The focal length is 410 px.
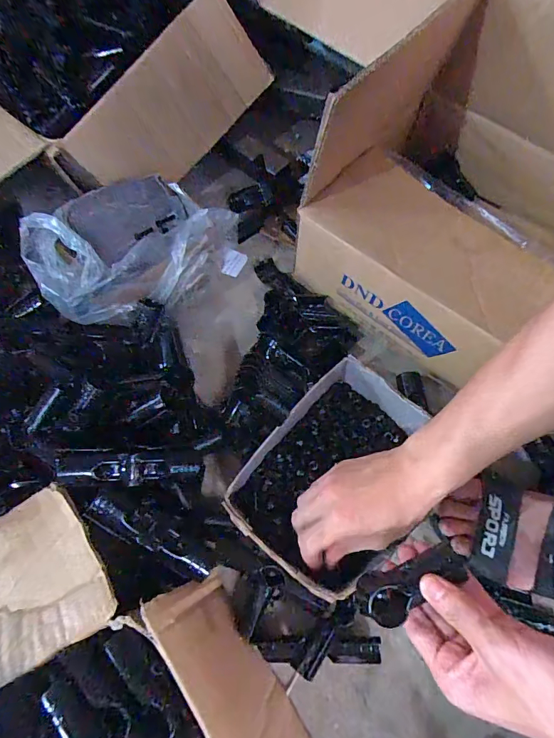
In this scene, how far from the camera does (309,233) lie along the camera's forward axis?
0.47 meters

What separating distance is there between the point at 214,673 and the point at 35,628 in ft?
0.49

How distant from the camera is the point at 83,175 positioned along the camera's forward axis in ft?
1.87

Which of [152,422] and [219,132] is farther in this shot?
[219,132]

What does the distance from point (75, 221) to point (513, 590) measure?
698 mm

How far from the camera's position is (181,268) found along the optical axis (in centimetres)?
50.6

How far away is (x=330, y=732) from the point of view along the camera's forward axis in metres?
0.40

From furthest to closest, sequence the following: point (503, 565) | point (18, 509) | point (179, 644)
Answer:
point (503, 565) → point (18, 509) → point (179, 644)

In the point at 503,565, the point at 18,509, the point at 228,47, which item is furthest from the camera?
the point at 228,47

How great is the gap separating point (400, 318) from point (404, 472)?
19.2cm

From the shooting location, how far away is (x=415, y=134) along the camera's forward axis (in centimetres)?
56.2

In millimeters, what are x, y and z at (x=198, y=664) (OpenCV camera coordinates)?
(-65, 243, 333)

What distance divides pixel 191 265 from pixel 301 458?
272mm

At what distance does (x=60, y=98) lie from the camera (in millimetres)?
564

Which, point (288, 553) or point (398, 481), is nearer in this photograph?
point (398, 481)

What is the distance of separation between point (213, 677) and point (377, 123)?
0.65m

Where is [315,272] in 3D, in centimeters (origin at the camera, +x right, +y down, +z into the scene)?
(4.8, -12.2, 51.2)

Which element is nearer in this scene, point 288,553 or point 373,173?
point 288,553

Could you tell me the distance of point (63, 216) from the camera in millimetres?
541

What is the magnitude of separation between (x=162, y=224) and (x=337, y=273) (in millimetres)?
311

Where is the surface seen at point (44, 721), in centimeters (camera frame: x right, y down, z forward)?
(-16.3, 24.7, 28.3)

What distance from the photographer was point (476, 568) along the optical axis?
0.43m

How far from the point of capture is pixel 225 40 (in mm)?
583
